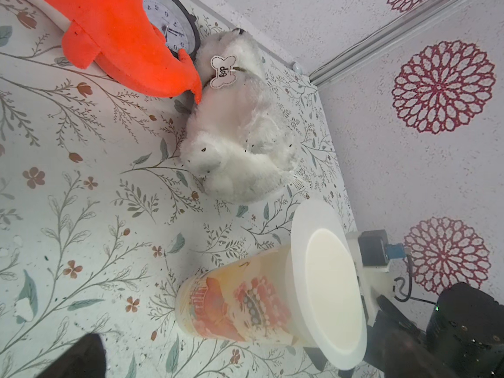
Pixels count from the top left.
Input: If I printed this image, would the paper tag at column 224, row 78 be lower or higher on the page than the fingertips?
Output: higher
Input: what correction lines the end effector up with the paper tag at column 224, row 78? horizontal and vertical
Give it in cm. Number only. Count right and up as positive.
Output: (-3.4, 2.8)
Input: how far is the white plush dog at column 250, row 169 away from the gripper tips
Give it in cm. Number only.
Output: 26.8
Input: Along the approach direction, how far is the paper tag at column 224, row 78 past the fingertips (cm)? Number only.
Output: 31.5
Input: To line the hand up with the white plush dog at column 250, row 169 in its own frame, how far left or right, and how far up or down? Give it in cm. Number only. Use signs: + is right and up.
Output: (-0.2, -6.3)
